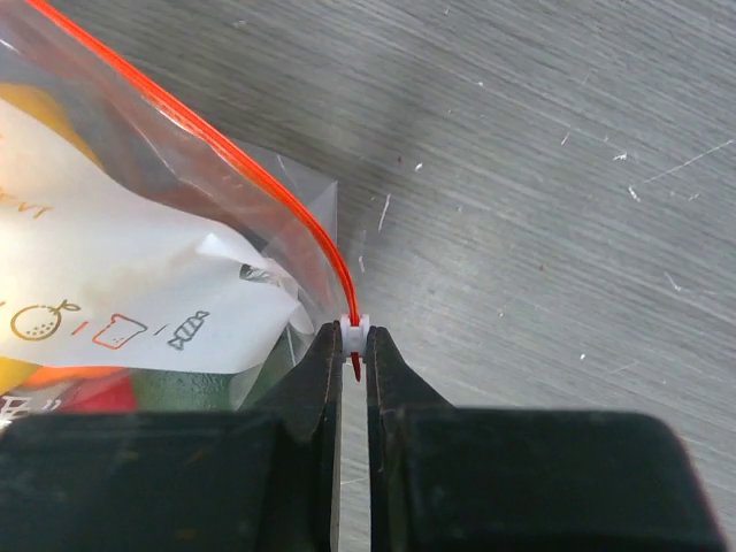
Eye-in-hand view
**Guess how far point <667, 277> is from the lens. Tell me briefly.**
Roughly 20.9 cm.

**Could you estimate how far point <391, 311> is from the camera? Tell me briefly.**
About 22.0 cm.

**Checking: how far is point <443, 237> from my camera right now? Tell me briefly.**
Somewhere near 20.7 cm.

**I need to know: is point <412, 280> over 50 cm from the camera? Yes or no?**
no

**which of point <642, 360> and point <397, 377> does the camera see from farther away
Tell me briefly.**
My answer is point <642, 360>.

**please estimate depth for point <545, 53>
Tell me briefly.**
The camera is 18.1 cm from point <545, 53>.

